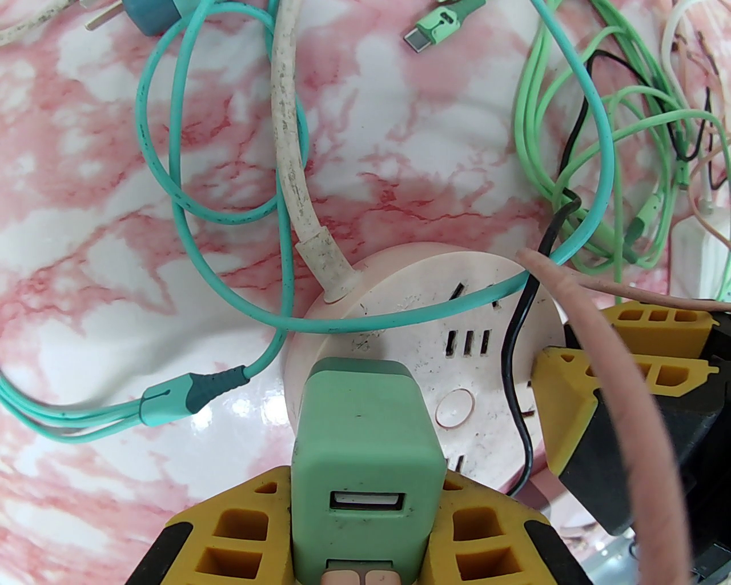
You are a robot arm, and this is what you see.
> Answer this for the image: the green USB charger plug at (x=366, y=445) closer to the camera than the round pale-pink socket at (x=485, y=377)? (Y/N)
Y
> Answer this for the image: the surface at (x=490, y=179) closer to the camera than the surface at (x=65, y=217)? (Y/N)
N
> Answer this for the image: the surface at (x=626, y=168) closer to the camera than the surface at (x=533, y=370)? (Y/N)
N
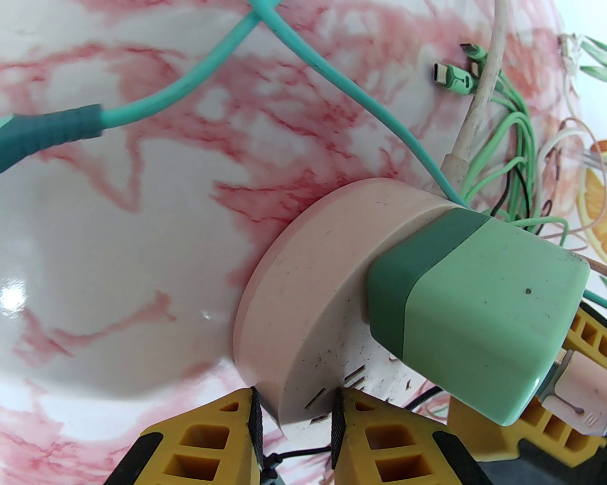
> Answer this for the image: the green plug at (x=483, y=308) closer to the camera than the surface at (x=242, y=203)? (Y/N)
Y
> Answer this for the image: the round pink socket at (x=327, y=284) closer to the camera than the surface at (x=179, y=412)? (Y/N)
Y
> Answer this for the image: the surface at (x=227, y=331) closer to the camera than the surface at (x=371, y=258)? (Y/N)
N
